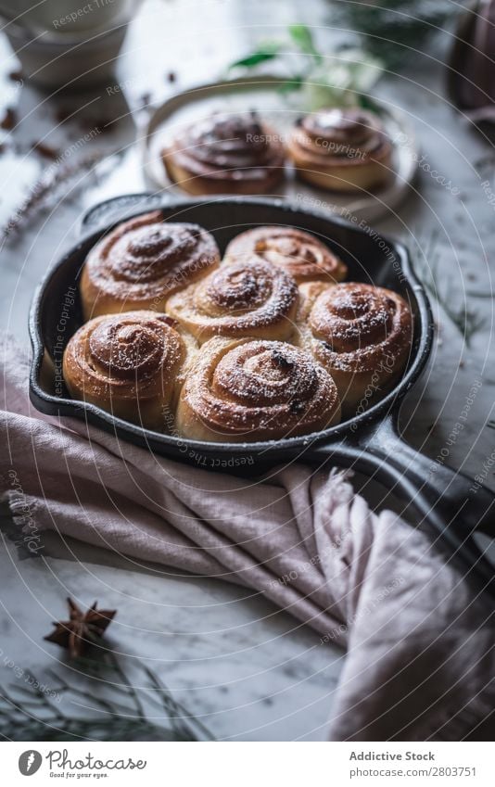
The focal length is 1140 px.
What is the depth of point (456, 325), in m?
0.691
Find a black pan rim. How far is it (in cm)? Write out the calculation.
Position in the image: (229, 447)
Edge pixels: (34, 352), (432, 336)
Size in pixels = sqrt((432 - 34)**2 + (352 - 336)**2) = 398 px
Physical size ~ 19.2 cm
Distance = focal length * physical size / size in pixels = 1140 * 19.2 / 398 = 55.0 cm
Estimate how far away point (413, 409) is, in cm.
63.6
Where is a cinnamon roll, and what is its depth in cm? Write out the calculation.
Position in the image: (256, 392)
Edge pixels: (180, 396), (336, 390)
Size in pixels = sqrt((336 - 180)**2 + (396 - 390)**2) = 156 px
Physical size ~ 7.6 cm
Distance = focal length * physical size / size in pixels = 1140 * 7.6 / 156 = 55.5 cm
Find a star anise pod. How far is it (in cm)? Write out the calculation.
Position in the image: (81, 628)
Edge pixels: (48, 641), (115, 609)
Size in pixels = sqrt((115 - 48)**2 + (641 - 609)**2) = 74 px
Physical size ~ 3.5 cm
Distance = focal length * physical size / size in pixels = 1140 * 3.5 / 74 = 53.9 cm
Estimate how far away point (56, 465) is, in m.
0.572
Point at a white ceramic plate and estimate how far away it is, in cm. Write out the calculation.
Position in the image: (282, 124)
Edge pixels: (154, 111), (413, 176)
Size in pixels = sqrt((413 - 154)**2 + (176 - 111)**2) = 267 px
Physical size ~ 19.8 cm
Distance = focal length * physical size / size in pixels = 1140 * 19.8 / 267 = 84.5 cm
